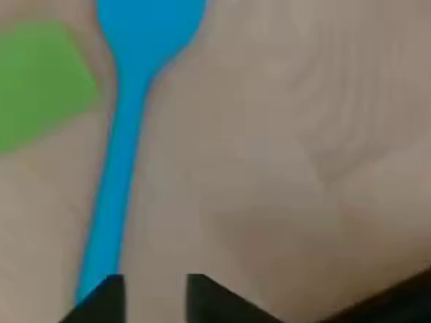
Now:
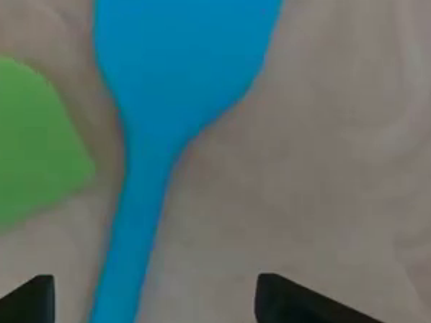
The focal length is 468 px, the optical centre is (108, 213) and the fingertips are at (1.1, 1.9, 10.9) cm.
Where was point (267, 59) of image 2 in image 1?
[204, 18]
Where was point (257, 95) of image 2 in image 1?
[201, 40]
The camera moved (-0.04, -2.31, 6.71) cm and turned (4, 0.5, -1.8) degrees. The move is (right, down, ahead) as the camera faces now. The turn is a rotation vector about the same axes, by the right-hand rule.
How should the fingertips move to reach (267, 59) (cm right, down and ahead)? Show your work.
Match in image 1: (204, 18)
Lens distortion: small
Corrected for the turn = (204, 18) rotated by (-4, -0.5, 1.8) degrees = (203, 59)
Shift in x = 203 - 267 = -64 px
Pixels from centre = 203 - 108 = 95 px
Depth = (focal length * move right - pixels from centre * move ahead) / shift = (468 * (-0.04) - 95 * 6.71) / (-64) = (-18.72 - 637.45) / (-64) = -656.17 / (-64) = 10.3 cm
Right of the camera = (x - centre x) * depth / focal length = (267 - 108) * 10.3 / 468 = 3.5 cm
Down from the camera = (y - centre y) * depth / focal length = (59 - 213) * 10.3 / 468 = -3.4 cm
From the fingertips = (right, down, depth) - fingertips = (3.5, -3.4, 10.3) - (1.1, 1.9, 10.9) = (2.4, -5.3, -0.6) cm
Between the fingers? no
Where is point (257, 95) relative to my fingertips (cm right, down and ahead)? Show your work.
Match in image 1: (201, 40)
Lens distortion: small
Corrected for the turn = (201, 40) rotated by (-4, -0.5, 1.8) degrees = (199, 79)
Shift in x = 199 - 257 = -58 px
Pixels from centre = 199 - 108 = 91 px
Depth = (focal length * move right - pixels from centre * move ahead) / shift = (468 * (-0.04) - 91 * 6.71) / (-58) = (-18.72 - 610.61) / (-58) = -629.33 / (-58) = 10.9 cm
Right of the camera = (x - centre x) * depth / focal length = (257 - 108) * 10.9 / 468 = 3.5 cm
Down from the camera = (y - centre y) * depth / focal length = (95 - 213) * 10.9 / 468 = -2.7 cm
From the fingertips = (right, down, depth) - fingertips = (3.5, -2.7, 10.9) - (1.1, 1.9, 10.9) = (2.4, -4.6, 0.0) cm
Between the fingers? no
